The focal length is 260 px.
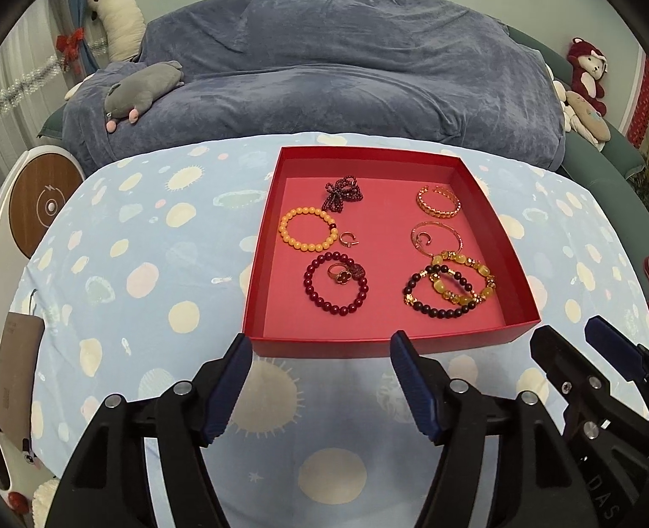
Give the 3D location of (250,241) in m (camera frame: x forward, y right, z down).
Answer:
(0.272, -0.079, -0.024)

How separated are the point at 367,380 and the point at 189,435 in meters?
0.16

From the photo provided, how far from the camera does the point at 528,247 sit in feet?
0.89

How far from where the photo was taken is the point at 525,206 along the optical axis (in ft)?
1.05

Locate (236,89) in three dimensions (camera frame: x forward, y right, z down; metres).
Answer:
(0.757, -0.317, -0.638)

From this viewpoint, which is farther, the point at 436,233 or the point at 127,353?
the point at 436,233

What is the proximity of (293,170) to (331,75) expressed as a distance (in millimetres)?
727

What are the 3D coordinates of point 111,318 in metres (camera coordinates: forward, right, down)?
(0.210, -0.233, 0.059)

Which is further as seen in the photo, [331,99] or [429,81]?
[429,81]

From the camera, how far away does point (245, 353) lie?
0.10 meters

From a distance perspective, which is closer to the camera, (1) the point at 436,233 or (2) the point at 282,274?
(2) the point at 282,274

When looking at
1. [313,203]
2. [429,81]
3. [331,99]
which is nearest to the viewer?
[313,203]

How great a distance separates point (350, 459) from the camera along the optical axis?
0.15 meters

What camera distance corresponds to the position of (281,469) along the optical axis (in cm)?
14.6

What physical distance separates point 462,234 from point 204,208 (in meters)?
0.32

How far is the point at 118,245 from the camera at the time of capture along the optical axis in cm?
27.2

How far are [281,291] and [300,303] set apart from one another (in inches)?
0.86

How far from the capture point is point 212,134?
0.74 metres

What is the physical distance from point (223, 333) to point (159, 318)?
0.242 feet

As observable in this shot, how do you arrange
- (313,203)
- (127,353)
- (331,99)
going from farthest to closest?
(331,99)
(313,203)
(127,353)

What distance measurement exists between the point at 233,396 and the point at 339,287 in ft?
0.54

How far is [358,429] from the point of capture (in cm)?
16.6

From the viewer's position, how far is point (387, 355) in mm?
192
